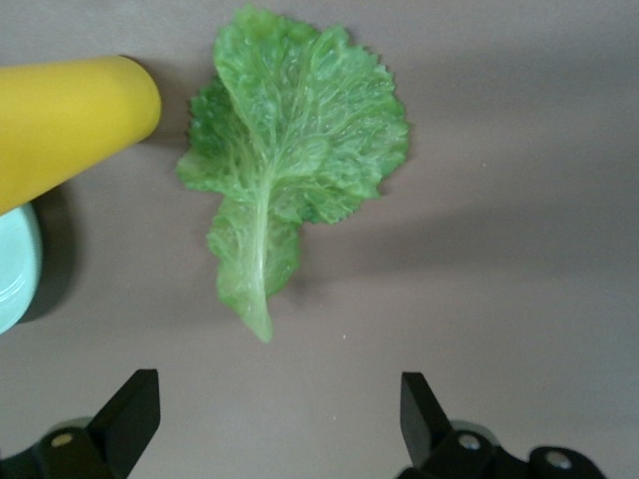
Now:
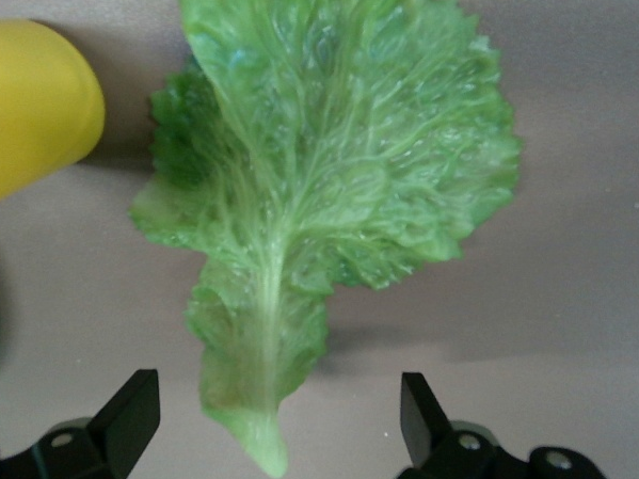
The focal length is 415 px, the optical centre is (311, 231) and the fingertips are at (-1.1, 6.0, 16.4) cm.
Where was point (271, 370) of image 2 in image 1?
[262, 269]
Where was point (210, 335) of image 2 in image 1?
[224, 249]
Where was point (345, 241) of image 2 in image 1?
[309, 190]
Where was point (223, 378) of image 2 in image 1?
[232, 276]
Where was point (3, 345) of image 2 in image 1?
[75, 275]
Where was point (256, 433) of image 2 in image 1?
[252, 310]
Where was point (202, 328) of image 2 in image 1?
[218, 245]
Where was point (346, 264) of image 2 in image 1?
[310, 206]
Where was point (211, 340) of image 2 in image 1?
[224, 253]
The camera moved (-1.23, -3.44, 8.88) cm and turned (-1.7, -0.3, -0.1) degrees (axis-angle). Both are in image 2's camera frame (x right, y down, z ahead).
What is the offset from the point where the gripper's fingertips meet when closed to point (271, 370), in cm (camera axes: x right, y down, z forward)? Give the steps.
In image 1: (262, 269)
Lens distortion: small
With the camera's turn undone = (262, 269) rotated by (1.7, 0.3, 0.1) degrees = (264, 257)
Parallax in y = 257 - 370 = -113 px
Pixels from centre = 257 - 231 = 26 px
Depth = (focal length * move down - pixels from centre * move ahead) / parallax = (415 * (-3.44) - 26 * 8.88) / (-113) = (-1427.6 - 230.88) / (-113) = -1658.48 / (-113) = 14.7 cm
Right of the camera = (x - centre x) * depth / focal length = (271 - 311) * 14.7 / 415 = -1.4 cm
Down from the camera = (y - centre y) * depth / focal length = (370 - 231) * 14.7 / 415 = 4.9 cm
From the fingertips = (right, down, depth) - fingertips = (-1.4, 4.9, 14.7) - (-1.1, 6.0, 16.4) = (-0.3, -1.1, -1.7) cm
Is that point where the fingertips would close? maybe
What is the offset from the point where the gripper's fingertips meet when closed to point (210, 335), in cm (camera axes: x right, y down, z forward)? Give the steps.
In image 1: (224, 249)
Lens distortion: small
With the camera's turn undone = (224, 249) rotated by (1.7, 0.3, 0.1) degrees = (226, 237)
Parallax in y = 237 - 335 = -98 px
Pixels from centre = 237 - 231 = 6 px
Depth = (focal length * move down - pixels from centre * move ahead) / parallax = (415 * (-3.44) - 6 * 8.88) / (-98) = (-1427.6 - 53.28) / (-98) = -1480.88 / (-98) = 15.1 cm
Right of the camera = (x - centre x) * depth / focal length = (210 - 311) * 15.1 / 415 = -3.7 cm
Down from the camera = (y - centre y) * depth / focal length = (335 - 231) * 15.1 / 415 = 3.8 cm
From the fingertips = (right, down, depth) - fingertips = (-3.7, 3.8, 15.1) - (-1.1, 6.0, 16.4) = (-2.6, -2.2, -1.3) cm
Is that point where the fingertips would close? no
